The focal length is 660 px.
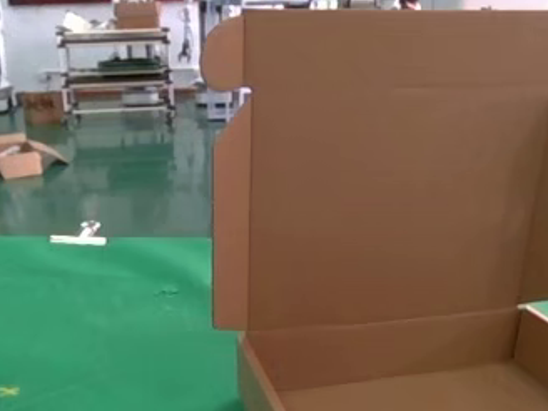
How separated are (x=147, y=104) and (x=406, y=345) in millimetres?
4167

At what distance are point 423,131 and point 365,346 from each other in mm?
159

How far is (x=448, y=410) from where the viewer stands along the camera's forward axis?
1.481 ft

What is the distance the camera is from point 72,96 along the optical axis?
13.834 feet

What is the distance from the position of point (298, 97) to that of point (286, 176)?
0.159 ft

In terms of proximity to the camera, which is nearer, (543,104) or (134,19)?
(543,104)

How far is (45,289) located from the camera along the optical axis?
641mm

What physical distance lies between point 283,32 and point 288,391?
0.25 meters

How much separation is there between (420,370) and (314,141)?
0.669 feet

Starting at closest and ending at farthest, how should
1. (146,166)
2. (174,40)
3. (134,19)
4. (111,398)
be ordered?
1. (111,398)
2. (146,166)
3. (134,19)
4. (174,40)

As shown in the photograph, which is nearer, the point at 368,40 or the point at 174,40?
the point at 368,40

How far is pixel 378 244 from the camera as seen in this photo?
45.0cm

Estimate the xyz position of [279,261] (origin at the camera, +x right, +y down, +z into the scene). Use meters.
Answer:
(0.004, 0.037, 0.435)

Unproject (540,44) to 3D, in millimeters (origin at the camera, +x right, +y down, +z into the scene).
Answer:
(168, -101, 435)

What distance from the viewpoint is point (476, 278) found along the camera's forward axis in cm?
48.1

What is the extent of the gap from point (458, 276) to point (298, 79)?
0.19m

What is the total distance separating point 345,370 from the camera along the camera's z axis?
47.8 centimetres

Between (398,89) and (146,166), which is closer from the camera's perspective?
(398,89)

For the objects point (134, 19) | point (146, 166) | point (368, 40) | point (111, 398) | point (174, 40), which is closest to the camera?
point (368, 40)

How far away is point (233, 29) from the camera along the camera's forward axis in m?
0.38

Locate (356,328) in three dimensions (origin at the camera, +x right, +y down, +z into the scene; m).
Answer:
(0.059, 0.088, 0.468)

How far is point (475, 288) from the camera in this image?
19.06 inches

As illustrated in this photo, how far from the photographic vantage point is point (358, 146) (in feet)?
1.39
